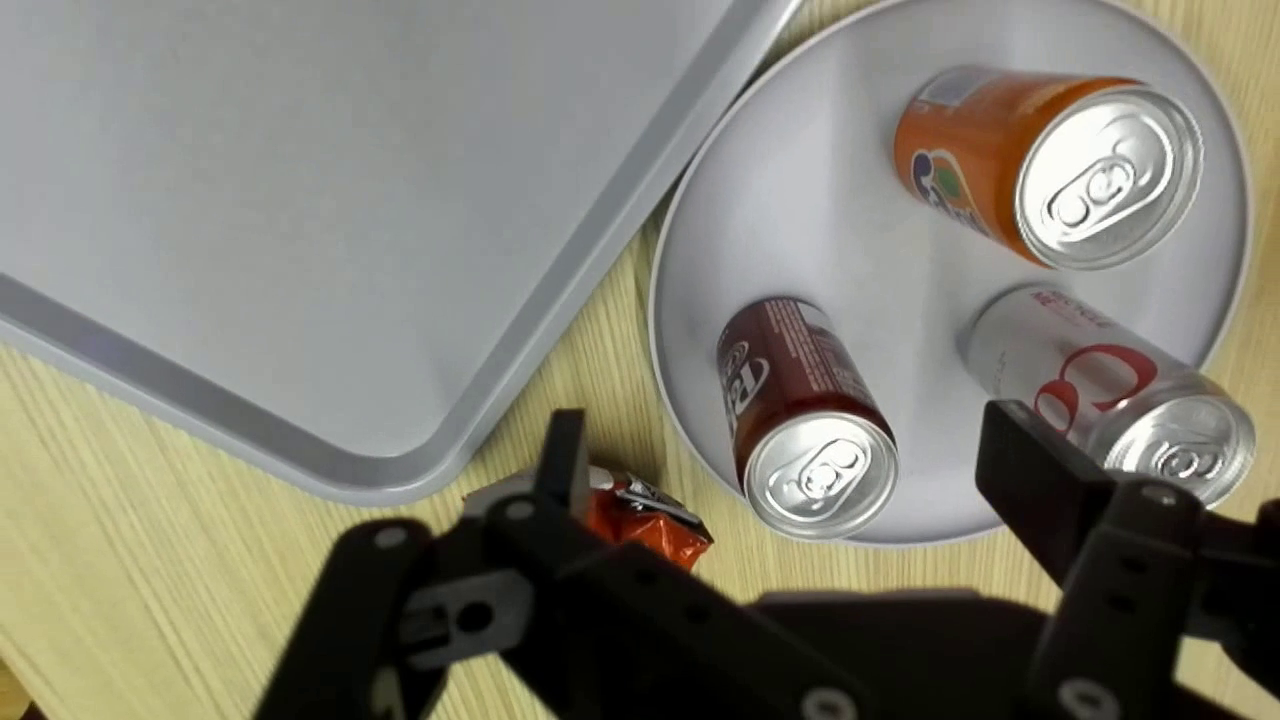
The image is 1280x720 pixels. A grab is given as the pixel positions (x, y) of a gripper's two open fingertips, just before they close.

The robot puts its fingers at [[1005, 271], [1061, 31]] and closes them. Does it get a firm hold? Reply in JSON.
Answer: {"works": true}

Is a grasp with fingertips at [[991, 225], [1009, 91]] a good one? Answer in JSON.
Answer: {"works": false, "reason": "too_narrow"}

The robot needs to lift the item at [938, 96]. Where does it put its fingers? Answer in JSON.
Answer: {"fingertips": [[988, 270], [1119, 41]]}

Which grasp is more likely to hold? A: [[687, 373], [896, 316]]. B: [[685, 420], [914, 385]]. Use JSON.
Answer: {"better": "B", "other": "slips"}

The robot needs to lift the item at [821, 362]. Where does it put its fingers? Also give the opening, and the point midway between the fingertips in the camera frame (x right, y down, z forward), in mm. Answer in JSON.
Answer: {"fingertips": [[708, 468], [902, 396]], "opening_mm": 77, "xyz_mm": [59, 31, 275]}

